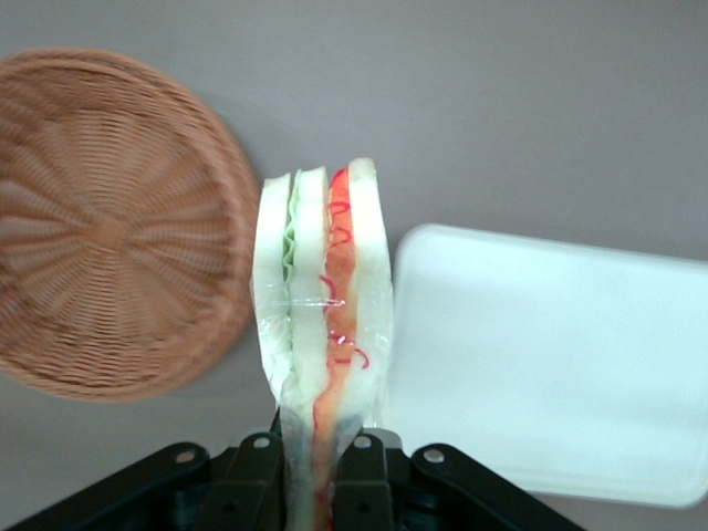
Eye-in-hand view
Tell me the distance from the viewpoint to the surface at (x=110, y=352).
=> 40.8 cm, roughly.
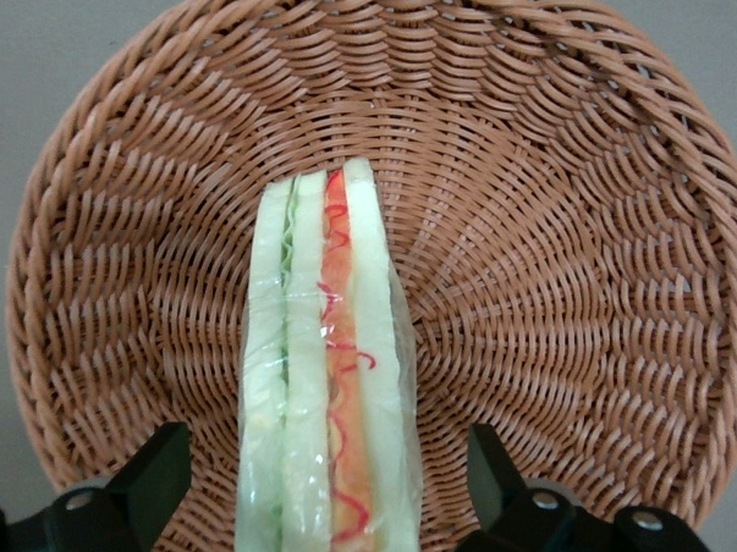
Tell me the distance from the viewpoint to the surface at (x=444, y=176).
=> 21.2 cm, roughly.
